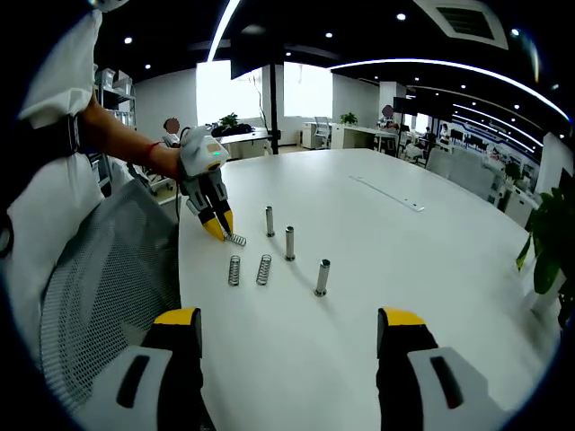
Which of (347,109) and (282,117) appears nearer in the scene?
(282,117)

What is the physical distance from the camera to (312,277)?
0.884 ft

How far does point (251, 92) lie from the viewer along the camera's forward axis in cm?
378.1

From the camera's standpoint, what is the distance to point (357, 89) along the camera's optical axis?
15.766ft

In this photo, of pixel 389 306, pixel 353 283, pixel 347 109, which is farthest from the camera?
pixel 347 109

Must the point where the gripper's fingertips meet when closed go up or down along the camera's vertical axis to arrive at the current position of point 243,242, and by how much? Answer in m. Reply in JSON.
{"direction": "up", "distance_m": 0.026}

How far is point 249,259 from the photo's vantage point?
303mm

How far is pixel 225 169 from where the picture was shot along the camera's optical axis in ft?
2.47

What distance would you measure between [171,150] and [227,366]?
34.3 cm

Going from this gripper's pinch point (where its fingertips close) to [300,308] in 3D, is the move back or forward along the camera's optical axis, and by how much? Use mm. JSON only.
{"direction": "forward", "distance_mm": 99}

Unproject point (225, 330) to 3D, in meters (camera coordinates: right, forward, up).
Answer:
(-0.079, 0.193, -0.131)

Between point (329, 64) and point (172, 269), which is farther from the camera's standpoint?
point (329, 64)

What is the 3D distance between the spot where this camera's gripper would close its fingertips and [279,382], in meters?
0.10

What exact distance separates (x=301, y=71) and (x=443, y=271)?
569.7cm

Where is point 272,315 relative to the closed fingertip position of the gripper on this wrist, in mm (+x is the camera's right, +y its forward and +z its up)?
(-26, 91, -54)

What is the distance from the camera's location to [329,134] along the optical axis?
4.09 m

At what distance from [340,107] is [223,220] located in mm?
6060

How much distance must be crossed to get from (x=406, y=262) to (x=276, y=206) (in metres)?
0.31

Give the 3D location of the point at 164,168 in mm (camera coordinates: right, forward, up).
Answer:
(-224, 275, 97)

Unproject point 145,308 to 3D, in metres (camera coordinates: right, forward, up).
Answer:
(-0.197, 0.181, -0.116)

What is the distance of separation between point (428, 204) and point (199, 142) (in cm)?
62.0

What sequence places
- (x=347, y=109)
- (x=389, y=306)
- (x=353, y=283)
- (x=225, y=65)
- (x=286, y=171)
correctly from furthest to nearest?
(x=347, y=109) → (x=225, y=65) → (x=286, y=171) → (x=353, y=283) → (x=389, y=306)

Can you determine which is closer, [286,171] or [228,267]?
[228,267]

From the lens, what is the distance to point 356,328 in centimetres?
19.6

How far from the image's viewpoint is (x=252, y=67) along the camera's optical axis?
0.80 metres

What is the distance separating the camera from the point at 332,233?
36.2 cm

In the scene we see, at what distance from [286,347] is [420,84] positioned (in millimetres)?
6822
